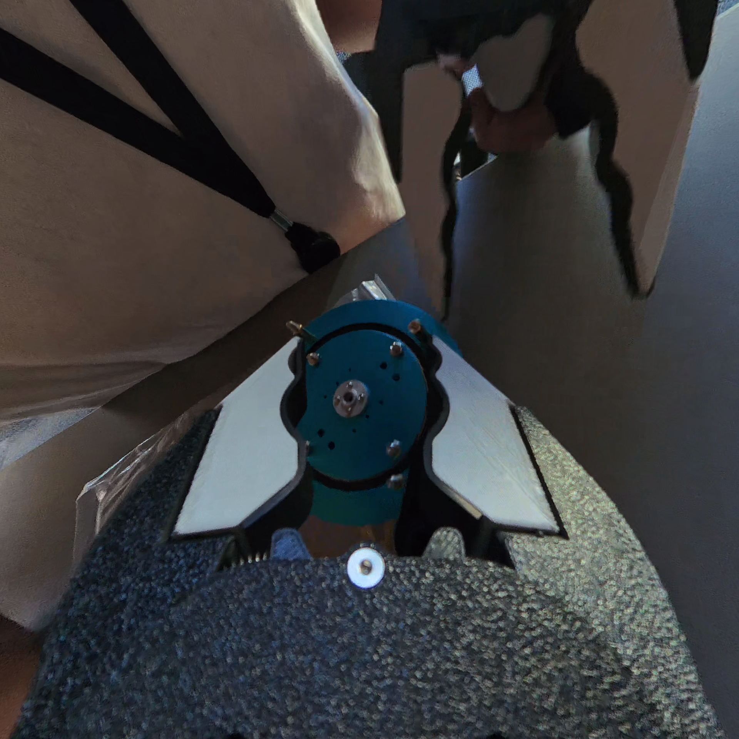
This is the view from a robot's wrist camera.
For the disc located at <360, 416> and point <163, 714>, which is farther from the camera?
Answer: the disc located at <360, 416>
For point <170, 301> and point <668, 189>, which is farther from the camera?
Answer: point <170, 301>
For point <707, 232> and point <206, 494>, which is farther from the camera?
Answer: point <707, 232>
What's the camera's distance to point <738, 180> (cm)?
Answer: 14.7 cm
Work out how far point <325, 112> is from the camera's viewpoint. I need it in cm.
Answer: 18.4 cm
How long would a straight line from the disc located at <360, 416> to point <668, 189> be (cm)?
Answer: 14.5 cm
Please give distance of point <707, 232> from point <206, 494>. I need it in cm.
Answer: 22.8 cm
